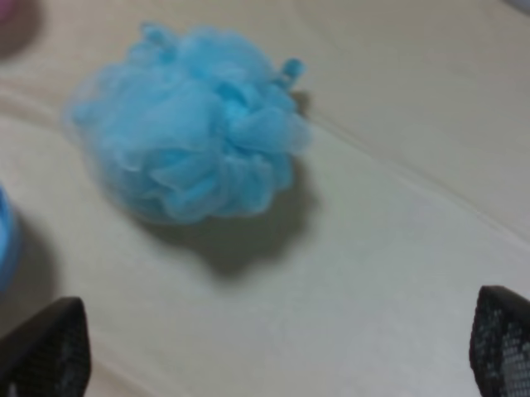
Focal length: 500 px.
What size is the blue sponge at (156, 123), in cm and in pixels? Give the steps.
True span ≈ 15.7 cm
Opposite edges: (70, 116), (308, 136)
Apparent span = √((308 - 70)² + (136 - 116)²) = 239 px
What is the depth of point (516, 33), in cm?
51.4
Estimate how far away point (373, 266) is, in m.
0.40
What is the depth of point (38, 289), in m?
0.34
